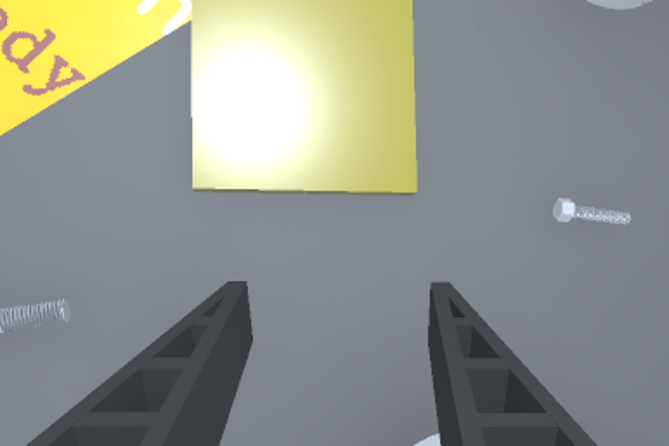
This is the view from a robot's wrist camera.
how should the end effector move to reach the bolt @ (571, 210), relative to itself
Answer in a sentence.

In the end effector's own frame, reaching the bolt @ (571, 210) takes a move of 6.8 cm right, 1.5 cm up and 3.4 cm forward.

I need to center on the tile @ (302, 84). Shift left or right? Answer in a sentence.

Compared with the jaws, the tile @ (302, 84) is off to the left.

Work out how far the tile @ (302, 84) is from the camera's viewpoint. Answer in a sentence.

In this image, the depth of the tile @ (302, 84) is roughly 15.9 cm.

